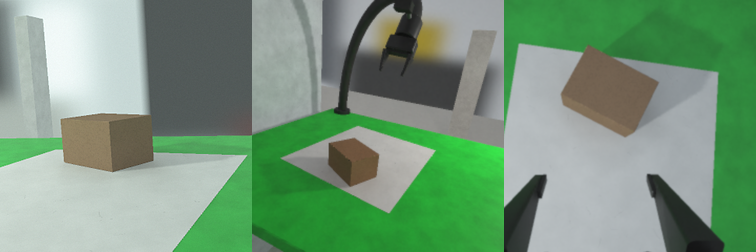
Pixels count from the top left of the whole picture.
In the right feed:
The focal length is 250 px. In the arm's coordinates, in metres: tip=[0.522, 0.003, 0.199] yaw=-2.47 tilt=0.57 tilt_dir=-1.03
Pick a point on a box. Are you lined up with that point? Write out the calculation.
Box: at (608, 92)
Going straight down, the gripper lands at: (583, 168)
Error right in the picture ~ 0.034 m
Error up in the picture ~ 0.112 m
Picture right, in the arm's axes = (cos(yaw), sin(yaw)) = (cos(-2.47), sin(-2.47)) = (-0.783, -0.622)
Picture up, in the arm's axes = (-sin(yaw), cos(yaw)) = (0.622, -0.783)
Move = error right * picture right + error up * picture up = 0.034 * (-0.783, -0.622) + 0.112 * (0.622, -0.783) = (0.043, -0.109) m
Goal = tip + move = (0.522, 0.003) + (0.043, -0.109) = (0.565, -0.106) m
Distance to move = sqrt(0.043**2 + (-0.109)**2) = 0.117 m
Lined up (within 0.02 m)? 0.117 >= 0.02, so no
